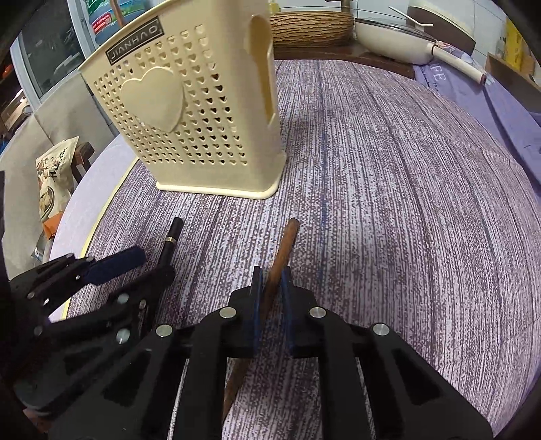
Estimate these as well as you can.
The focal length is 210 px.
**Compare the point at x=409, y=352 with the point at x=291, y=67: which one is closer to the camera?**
That's the point at x=409, y=352.

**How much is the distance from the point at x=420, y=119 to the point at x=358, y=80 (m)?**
~0.158m

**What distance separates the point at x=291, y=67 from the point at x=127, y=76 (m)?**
Roughly 0.389m in a straight line.

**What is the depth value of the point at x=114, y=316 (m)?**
I'd estimate 0.072m.

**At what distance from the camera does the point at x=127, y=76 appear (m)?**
Looks like 0.086m.

